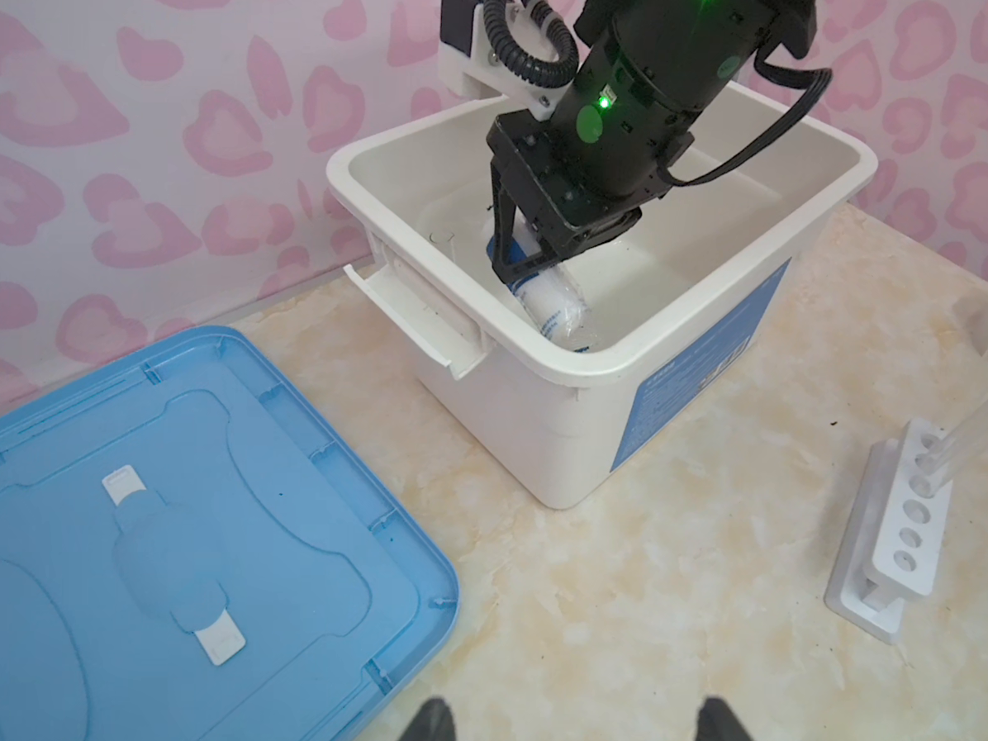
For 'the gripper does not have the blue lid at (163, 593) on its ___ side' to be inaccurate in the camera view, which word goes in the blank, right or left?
left
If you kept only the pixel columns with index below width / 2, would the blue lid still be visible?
yes
